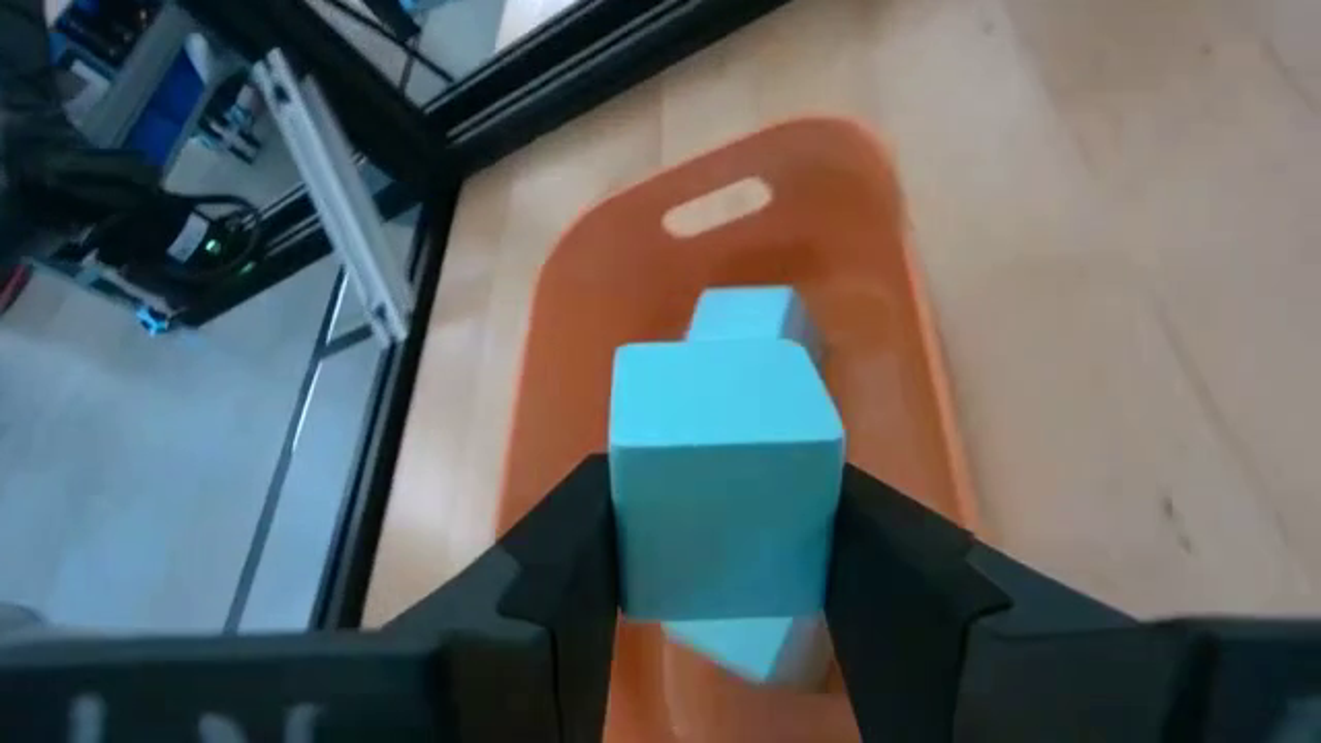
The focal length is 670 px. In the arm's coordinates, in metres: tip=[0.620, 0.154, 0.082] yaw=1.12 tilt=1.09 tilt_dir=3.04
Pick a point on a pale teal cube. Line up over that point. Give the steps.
Pale teal cube: pixel (727, 446)
Spot straight below the gripper: (722, 480)
Offset right in the image ≈ 0.013 m
Offset up in the image ≈ -0.009 m, after correcting for the viewing angle (in raw pixels, the point is above the landing spot)
Image right, in the arm's axes = (cos(yaw), sin(yaw)) = (cos(1.12), sin(1.12)) = (0.436, 0.900)
Image up, in the arm's axes = (-sin(yaw), cos(yaw)) = (-0.900, 0.436)
Move = offset right × image right + offset up × image up = 0.013 × (0.436, 0.900) + (-0.009) × (-0.900, 0.436) = (0.014, 0.008) m
New position = tip + move = (0.620, 0.154) + (0.014, 0.008) = (0.634, 0.162) m
Length of the move = √(0.014² + 0.008²) = 0.016 m
Lined up to begin with (within 0.02 m)? 0.016 < 0.02, so yes
